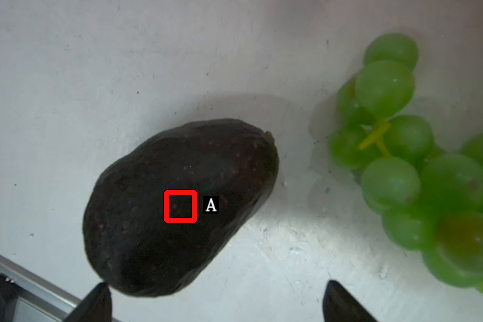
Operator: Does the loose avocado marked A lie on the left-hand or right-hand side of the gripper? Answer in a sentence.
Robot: I'm going with left.
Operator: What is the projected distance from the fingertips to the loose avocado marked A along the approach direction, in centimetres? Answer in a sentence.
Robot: The loose avocado marked A is 1.5 centimetres ahead.
